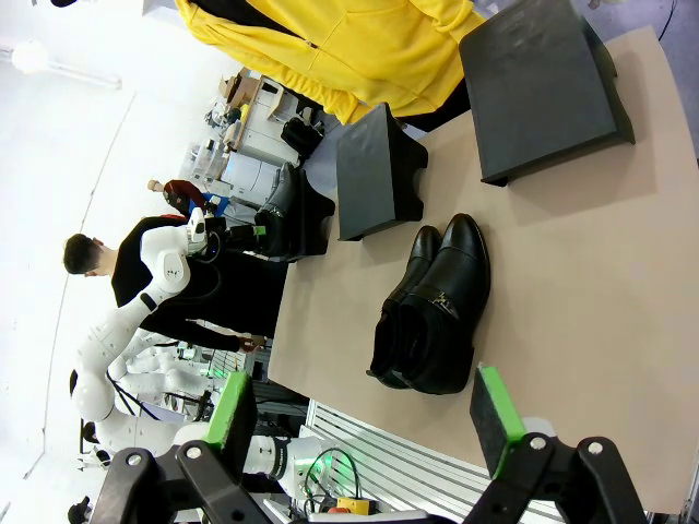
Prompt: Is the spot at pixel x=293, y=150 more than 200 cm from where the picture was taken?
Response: Yes.

